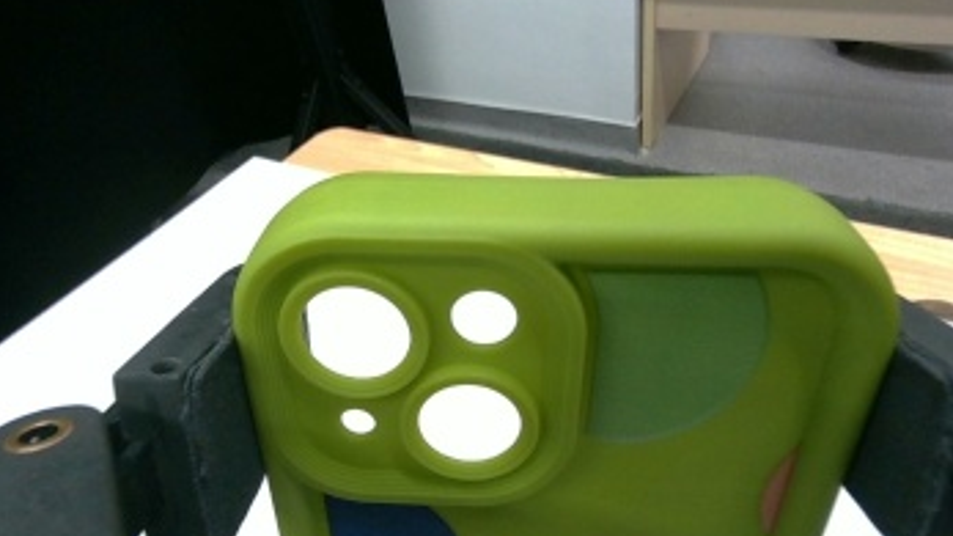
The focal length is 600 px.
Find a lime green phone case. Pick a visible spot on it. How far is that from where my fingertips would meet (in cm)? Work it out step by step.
Where the fingertips would meet: pixel (528, 291), depth ≈ 11.2 cm
Lime green phone case: pixel (567, 361), depth ≈ 7.4 cm
Ahead = object depth - fingertip depth = 7.4 - 11.2 = -3.8 cm
Right of the fingertips ≈ 0.2 cm
Down from the fingertips ≈ 0.6 cm
Straight-line distance = √(ahead² + right² + down²) = √((-3.8)² + 0.2² + 0.6²) = 3.9 cm
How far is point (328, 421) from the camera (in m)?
0.08
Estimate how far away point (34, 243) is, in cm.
119.1
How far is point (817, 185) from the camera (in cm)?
136.4
